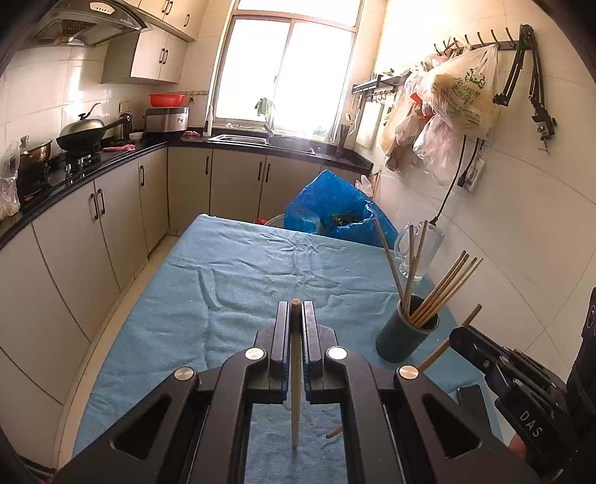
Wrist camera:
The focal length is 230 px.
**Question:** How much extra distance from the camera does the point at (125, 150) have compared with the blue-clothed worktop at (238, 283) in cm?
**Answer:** 51.6 cm

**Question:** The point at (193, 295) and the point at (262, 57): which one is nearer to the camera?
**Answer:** The point at (193, 295)

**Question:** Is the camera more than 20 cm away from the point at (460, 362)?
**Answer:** Yep

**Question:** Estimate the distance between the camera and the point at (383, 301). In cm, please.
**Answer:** 48.3 cm

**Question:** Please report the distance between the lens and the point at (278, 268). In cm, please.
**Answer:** 50.8 cm

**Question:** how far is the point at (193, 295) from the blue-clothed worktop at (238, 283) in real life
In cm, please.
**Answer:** 9.5 cm

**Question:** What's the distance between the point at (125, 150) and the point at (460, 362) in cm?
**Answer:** 167.2 cm

